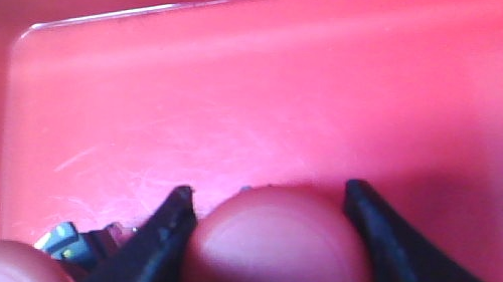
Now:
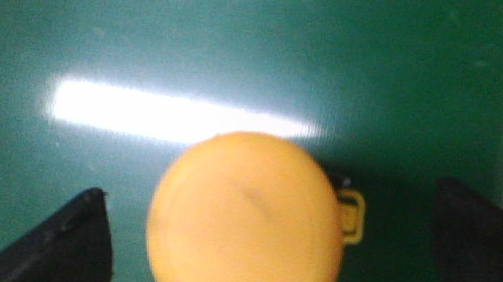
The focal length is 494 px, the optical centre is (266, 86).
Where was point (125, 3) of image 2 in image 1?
out of view
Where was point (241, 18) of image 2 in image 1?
out of view
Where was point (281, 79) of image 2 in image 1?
out of view
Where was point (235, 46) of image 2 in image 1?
out of view
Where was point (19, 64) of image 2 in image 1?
out of view
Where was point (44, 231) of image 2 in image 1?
on the gripper
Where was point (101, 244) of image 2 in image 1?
on the gripper
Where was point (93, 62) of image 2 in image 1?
out of view
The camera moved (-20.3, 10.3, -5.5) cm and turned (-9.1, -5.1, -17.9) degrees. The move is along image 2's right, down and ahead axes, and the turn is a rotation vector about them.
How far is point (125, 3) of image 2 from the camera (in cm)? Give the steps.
In image 1: out of view, so can't triangulate
Depth ≈ 18.4 cm
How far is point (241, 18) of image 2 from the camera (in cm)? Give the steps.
In image 1: out of view, so can't triangulate
Depth ≈ 17.7 cm
